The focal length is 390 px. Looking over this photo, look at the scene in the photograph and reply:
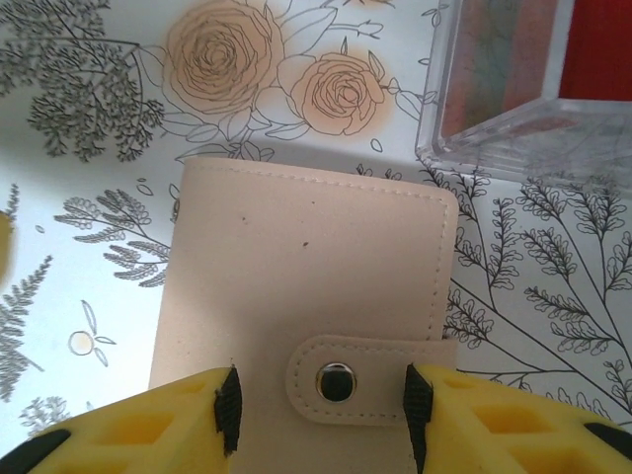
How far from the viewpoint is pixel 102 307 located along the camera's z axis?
124mm

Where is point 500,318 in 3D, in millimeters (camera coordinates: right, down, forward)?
(52, 24, 110)

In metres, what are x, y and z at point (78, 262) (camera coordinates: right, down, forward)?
(-0.079, 0.008, 0.126)

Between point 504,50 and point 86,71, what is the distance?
0.427 feet

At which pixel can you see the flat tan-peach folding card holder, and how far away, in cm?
(306, 257), 10.0 cm

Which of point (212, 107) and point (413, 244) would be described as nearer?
point (413, 244)

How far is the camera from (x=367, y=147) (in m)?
0.118

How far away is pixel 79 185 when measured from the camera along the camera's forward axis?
12.8 centimetres

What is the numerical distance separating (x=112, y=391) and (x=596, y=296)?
0.149m

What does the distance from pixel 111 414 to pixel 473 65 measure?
0.372 ft

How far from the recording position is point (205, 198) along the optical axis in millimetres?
104

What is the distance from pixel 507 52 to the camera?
0.295ft

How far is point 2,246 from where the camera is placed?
0.073m

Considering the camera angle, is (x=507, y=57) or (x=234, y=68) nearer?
(x=507, y=57)

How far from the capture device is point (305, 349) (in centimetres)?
9.5

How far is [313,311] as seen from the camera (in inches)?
3.87

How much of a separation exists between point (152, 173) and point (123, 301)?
4.3 cm

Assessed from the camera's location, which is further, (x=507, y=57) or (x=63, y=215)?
(x=63, y=215)
